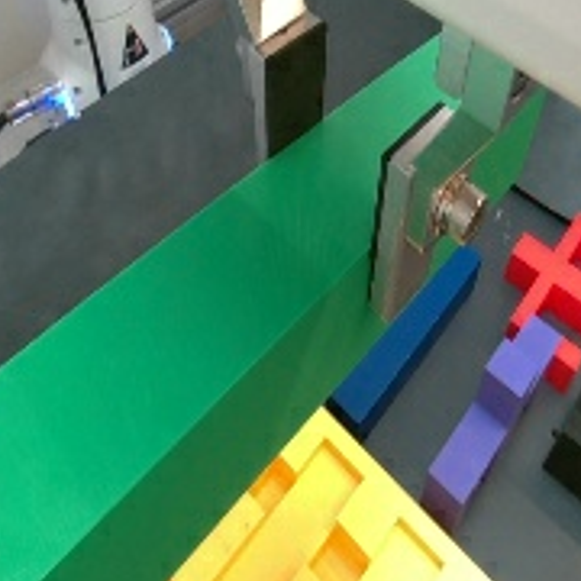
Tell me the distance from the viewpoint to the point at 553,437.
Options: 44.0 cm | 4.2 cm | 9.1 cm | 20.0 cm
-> 44.0 cm
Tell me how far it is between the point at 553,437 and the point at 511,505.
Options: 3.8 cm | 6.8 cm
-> 6.8 cm
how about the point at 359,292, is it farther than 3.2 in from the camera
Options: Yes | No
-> Yes
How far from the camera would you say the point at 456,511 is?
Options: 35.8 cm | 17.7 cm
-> 35.8 cm
